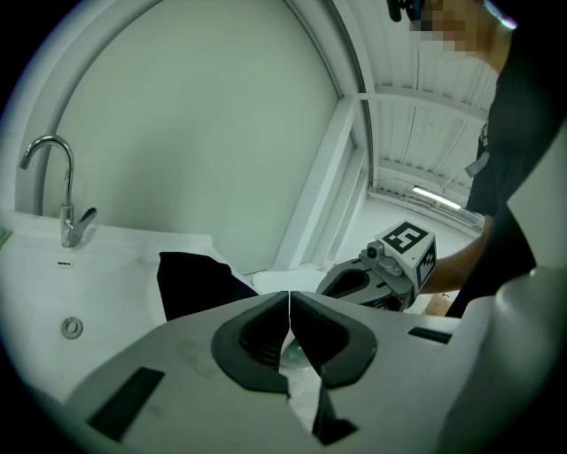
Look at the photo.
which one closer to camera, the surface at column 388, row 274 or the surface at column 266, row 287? surface at column 388, row 274
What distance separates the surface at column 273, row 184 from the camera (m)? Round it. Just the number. 0.93
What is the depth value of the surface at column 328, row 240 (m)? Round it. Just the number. 2.02
